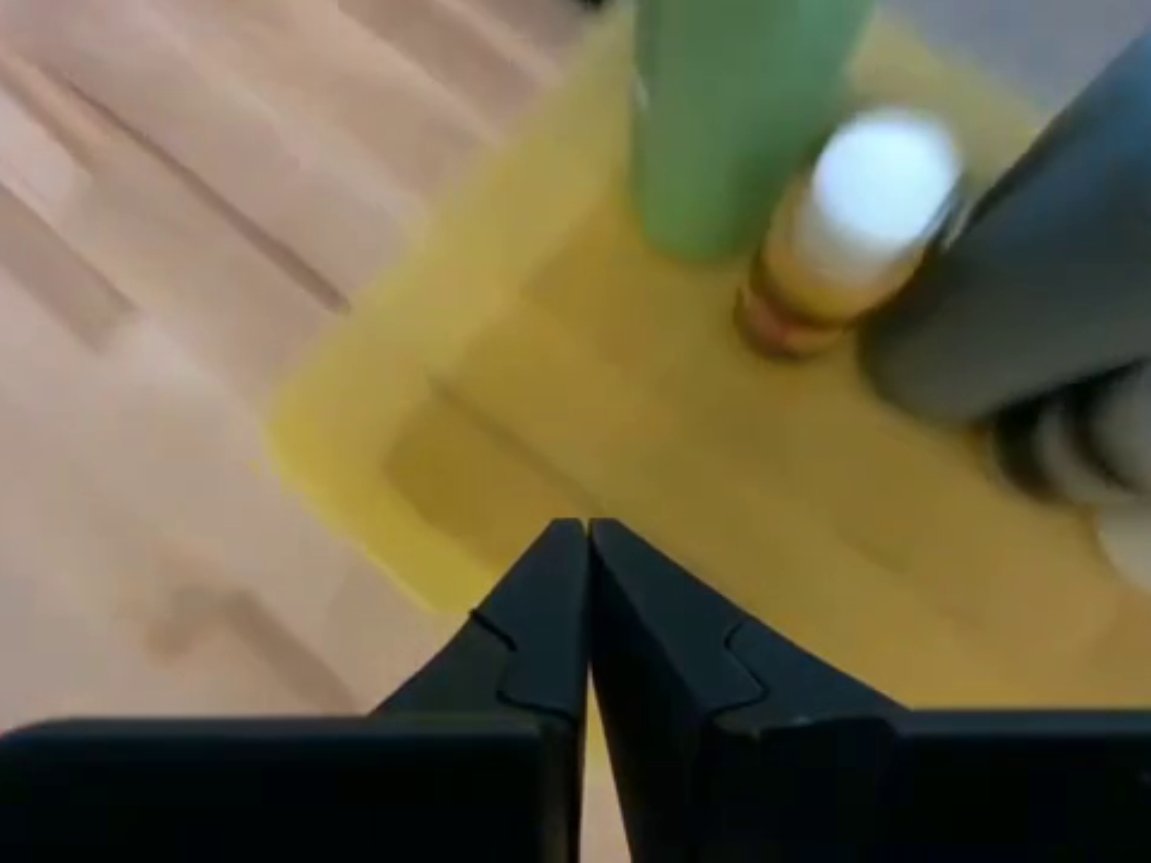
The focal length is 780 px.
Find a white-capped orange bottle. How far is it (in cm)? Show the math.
Location: (862, 214)
Opposite edges: (786, 198), (910, 272)
Apparent size = √((910 − 786)² + (272 − 198)²) = 144 px
Actual size ≈ 3.0 cm
Depth = focal length × actual size / apparent size = 780 × 3.0 / 144 = 16.2 cm
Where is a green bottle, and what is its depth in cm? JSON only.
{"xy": [739, 58], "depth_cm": 15.3}
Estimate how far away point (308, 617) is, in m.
0.249
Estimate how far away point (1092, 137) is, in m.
0.124
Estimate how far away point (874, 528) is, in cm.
23.3
